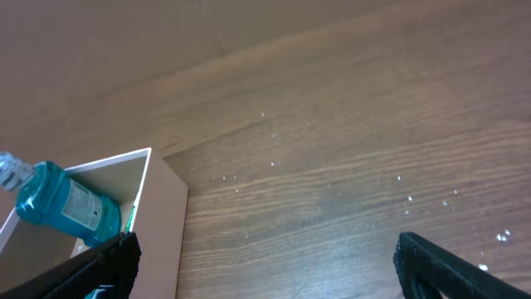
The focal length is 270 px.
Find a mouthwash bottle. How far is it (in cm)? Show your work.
Location: (58, 203)
Edge pixels: (46, 223), (66, 174)
Span in the image = √((66 − 46)² + (223 − 174)²) = 53 px
Physical span ≈ 6.3 cm
Depth = focal length × physical span ÷ span in the image = 270 × 6.3 ÷ 53 = 32.1 cm
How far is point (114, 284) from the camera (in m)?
0.083
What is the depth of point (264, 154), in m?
0.416
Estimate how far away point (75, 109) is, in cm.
68.4
